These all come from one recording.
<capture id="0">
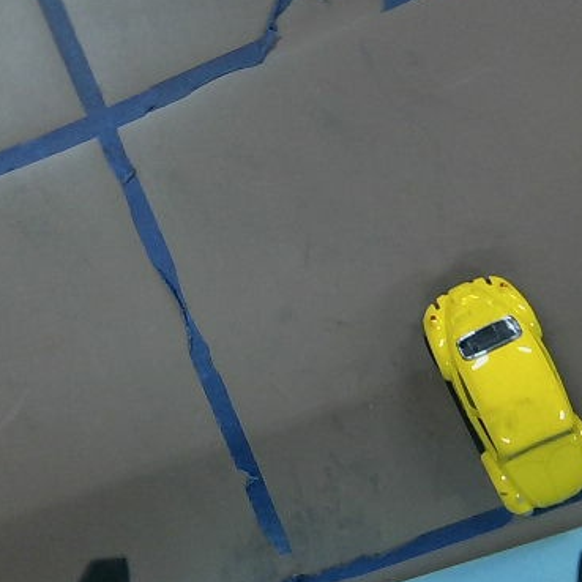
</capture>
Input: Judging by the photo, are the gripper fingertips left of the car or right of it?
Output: left
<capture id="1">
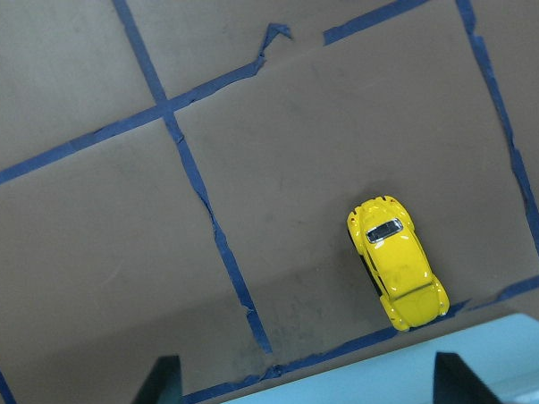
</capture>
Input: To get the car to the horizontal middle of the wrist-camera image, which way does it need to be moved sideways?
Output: left
